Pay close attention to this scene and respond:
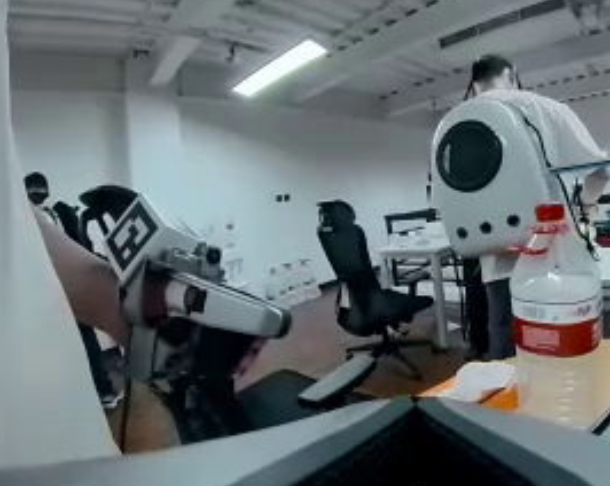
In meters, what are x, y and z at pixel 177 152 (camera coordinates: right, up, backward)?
(-1.394, 0.947, -3.774)

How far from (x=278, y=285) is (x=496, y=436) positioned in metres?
4.222

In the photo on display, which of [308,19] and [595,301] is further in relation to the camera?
[308,19]

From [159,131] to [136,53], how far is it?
0.920 m

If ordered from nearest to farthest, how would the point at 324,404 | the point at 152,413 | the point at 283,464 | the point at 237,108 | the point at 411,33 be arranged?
the point at 283,464 < the point at 324,404 < the point at 152,413 < the point at 411,33 < the point at 237,108

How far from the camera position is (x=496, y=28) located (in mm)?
2824

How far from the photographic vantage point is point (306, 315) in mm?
3832

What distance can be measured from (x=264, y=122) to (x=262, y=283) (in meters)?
1.967

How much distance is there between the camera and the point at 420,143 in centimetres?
501.8

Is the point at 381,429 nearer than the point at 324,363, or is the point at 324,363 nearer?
the point at 381,429

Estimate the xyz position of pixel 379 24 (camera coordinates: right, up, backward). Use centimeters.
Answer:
(65.6, 231.5, -320.8)

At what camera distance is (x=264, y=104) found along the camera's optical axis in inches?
170.87

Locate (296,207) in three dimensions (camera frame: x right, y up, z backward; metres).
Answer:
(-0.109, 0.448, -4.453)

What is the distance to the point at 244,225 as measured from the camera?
414.2 centimetres

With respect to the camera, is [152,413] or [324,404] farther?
[152,413]

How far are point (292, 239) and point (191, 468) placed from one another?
433.4cm

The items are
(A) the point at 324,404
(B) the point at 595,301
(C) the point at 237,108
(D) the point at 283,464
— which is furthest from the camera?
(C) the point at 237,108

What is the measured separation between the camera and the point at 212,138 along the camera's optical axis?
13.280 ft

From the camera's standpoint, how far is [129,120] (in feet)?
11.600

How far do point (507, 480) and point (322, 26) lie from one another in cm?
396.0

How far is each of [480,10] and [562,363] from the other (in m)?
3.276

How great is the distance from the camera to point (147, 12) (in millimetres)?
2869

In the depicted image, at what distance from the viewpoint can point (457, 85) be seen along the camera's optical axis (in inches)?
157.97
